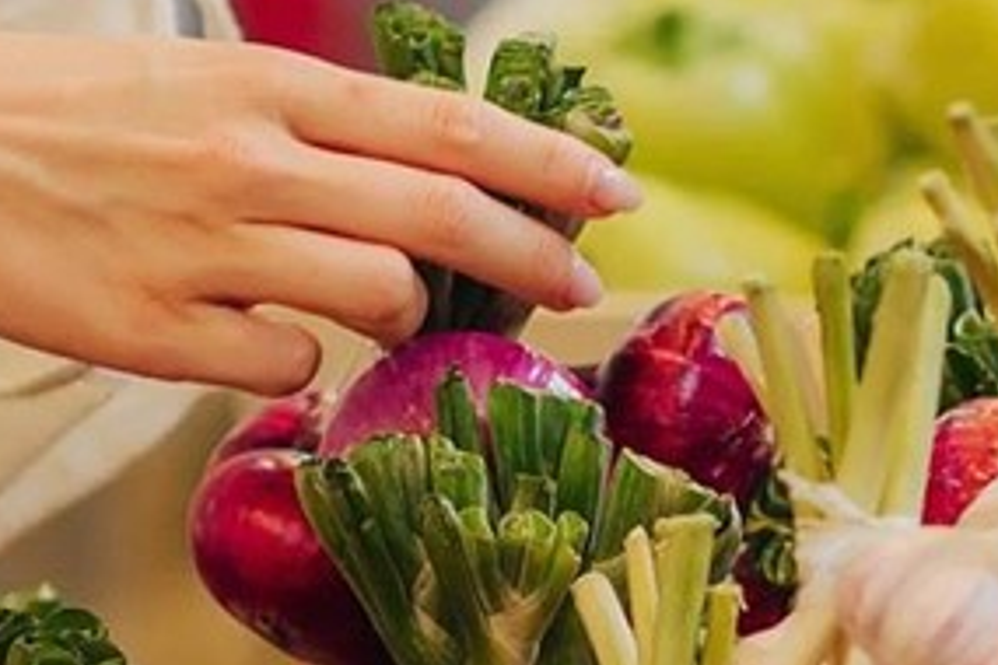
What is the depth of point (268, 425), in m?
1.945
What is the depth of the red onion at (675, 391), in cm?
188.2
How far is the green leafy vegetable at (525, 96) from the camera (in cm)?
190.6
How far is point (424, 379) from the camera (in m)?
1.861
